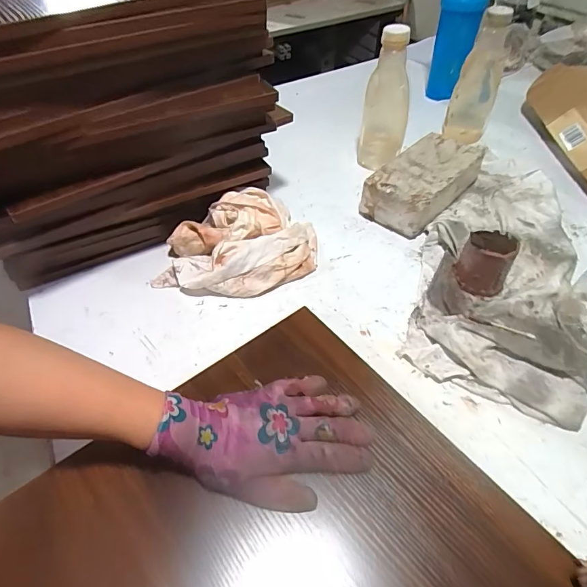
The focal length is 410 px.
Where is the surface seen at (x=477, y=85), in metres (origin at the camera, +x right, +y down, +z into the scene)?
(0.314, -0.358, 0.705)

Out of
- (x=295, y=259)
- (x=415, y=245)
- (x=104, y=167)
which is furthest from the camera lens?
(x=415, y=245)

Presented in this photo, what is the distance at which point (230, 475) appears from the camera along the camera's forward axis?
35.5 cm

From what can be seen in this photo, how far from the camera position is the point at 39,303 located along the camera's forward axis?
1.769ft

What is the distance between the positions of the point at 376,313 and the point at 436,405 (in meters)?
0.132

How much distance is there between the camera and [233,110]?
465 millimetres

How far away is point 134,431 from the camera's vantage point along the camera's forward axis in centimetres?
33.6

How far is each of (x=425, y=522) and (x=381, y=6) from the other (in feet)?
5.499

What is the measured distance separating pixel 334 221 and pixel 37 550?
53.3 cm

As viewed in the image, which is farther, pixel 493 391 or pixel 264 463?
pixel 493 391

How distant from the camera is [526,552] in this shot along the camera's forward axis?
355mm

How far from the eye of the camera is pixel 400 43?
0.586 m

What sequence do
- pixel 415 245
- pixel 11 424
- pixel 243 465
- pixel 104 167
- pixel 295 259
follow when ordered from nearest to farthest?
pixel 11 424 < pixel 243 465 < pixel 104 167 < pixel 295 259 < pixel 415 245

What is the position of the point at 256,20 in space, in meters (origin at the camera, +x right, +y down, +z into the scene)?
(-0.038, -0.285, 0.410)

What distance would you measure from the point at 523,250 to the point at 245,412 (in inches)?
17.73

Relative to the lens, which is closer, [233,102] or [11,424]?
[11,424]

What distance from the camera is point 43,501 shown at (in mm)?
349

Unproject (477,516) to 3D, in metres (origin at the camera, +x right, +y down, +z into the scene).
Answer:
(0.153, 0.186, 0.371)

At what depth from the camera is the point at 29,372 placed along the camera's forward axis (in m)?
0.300

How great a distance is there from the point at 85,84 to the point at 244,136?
0.678 ft

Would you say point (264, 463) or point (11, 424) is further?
point (264, 463)

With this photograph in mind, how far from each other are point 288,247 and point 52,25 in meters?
0.346

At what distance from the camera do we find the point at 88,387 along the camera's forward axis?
32.7cm
